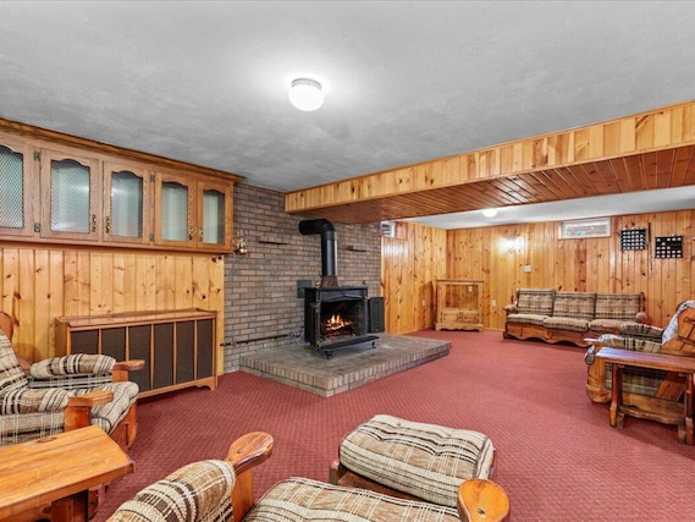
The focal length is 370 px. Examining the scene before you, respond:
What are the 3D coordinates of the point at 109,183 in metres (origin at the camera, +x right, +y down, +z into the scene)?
(-2.07, -0.67, 3.33)

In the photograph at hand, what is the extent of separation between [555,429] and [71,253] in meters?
4.27

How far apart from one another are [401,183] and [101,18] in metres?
2.58

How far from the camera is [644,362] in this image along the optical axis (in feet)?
8.61

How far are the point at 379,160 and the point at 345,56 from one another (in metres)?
1.65

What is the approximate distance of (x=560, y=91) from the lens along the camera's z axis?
2090 millimetres

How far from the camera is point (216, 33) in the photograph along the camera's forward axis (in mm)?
1693

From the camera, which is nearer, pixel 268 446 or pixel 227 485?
pixel 227 485

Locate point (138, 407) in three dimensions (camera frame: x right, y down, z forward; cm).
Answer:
(-184, 130, 336)

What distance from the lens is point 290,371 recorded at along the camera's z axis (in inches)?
153

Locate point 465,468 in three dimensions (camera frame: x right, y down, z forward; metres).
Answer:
(0.51, 0.89, 1.56)

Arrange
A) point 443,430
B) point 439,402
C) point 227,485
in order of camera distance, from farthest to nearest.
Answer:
point 439,402, point 443,430, point 227,485

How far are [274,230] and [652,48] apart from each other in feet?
13.1

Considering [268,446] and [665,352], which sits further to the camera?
[665,352]

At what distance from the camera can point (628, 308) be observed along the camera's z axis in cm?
594

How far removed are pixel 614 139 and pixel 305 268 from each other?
3.79m

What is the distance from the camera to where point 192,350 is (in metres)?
3.60

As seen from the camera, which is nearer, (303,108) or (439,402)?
(303,108)

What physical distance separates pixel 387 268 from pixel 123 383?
4.90m

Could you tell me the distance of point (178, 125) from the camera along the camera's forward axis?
109 inches

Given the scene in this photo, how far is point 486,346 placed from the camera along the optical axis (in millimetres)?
5939

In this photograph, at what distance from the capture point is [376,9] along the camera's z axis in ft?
4.92

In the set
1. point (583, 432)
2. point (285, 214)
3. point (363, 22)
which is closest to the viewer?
point (363, 22)
